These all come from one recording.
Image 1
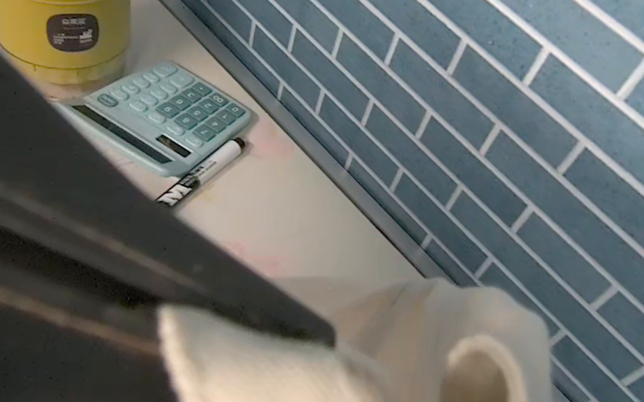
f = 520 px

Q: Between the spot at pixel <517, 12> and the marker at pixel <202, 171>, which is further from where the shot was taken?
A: marker at pixel <202, 171>
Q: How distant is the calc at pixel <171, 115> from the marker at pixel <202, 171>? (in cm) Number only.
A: 6.8
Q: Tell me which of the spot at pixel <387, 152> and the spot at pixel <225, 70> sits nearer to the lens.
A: spot at pixel <387, 152>
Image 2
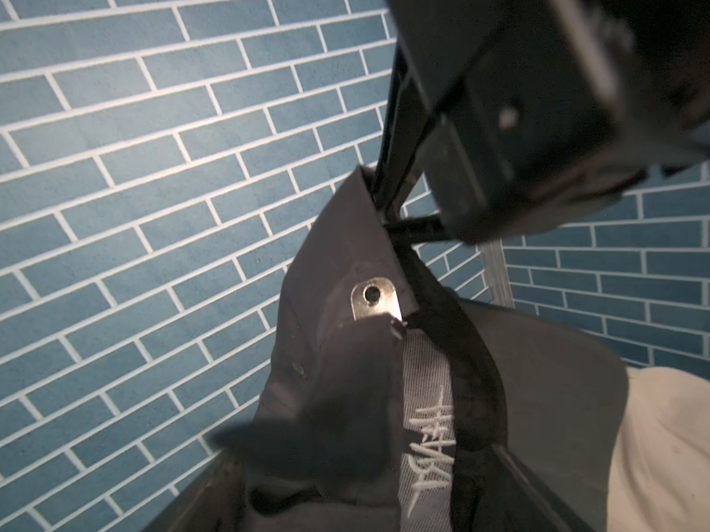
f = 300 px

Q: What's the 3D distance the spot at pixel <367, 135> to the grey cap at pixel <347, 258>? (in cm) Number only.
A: 46.8
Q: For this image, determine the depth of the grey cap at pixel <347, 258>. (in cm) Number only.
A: 11.3
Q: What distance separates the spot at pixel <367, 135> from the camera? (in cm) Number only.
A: 53.2
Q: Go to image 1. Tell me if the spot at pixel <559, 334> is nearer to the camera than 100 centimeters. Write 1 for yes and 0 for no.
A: 1
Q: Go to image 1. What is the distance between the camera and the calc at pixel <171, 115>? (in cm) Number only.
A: 54.6
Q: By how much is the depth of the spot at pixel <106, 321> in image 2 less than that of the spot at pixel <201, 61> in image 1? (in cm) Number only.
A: 24.7
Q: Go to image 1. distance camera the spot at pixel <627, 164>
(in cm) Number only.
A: 36.1
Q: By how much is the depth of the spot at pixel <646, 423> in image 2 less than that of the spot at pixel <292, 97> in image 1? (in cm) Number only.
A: 34.5
